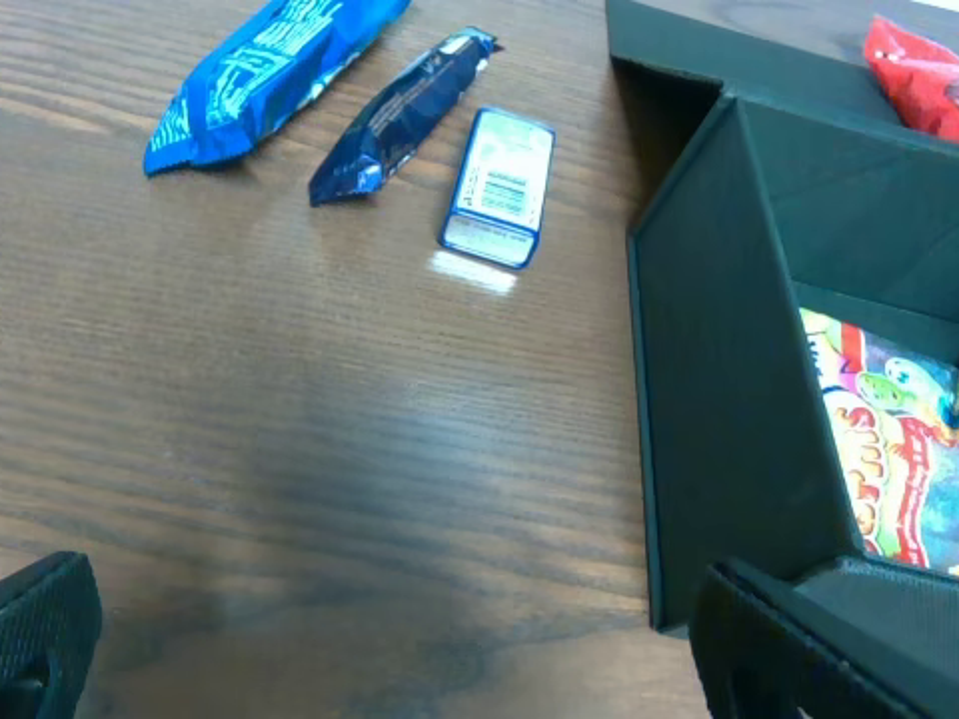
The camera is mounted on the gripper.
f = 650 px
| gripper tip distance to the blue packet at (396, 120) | 23 cm. |
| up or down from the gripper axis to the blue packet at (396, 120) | Up. |
